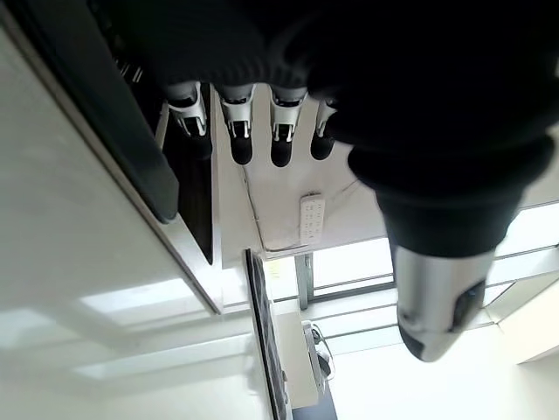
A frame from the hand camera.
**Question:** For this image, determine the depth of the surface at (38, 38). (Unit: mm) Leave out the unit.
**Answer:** 66

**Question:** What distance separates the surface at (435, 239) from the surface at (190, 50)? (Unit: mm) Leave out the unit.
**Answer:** 72

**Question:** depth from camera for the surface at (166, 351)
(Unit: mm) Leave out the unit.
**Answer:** 108

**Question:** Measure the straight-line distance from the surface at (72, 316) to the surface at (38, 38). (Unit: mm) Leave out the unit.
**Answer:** 68

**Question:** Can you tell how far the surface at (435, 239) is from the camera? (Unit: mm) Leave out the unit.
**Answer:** 65

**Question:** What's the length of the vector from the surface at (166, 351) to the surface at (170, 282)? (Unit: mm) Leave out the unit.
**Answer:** 29

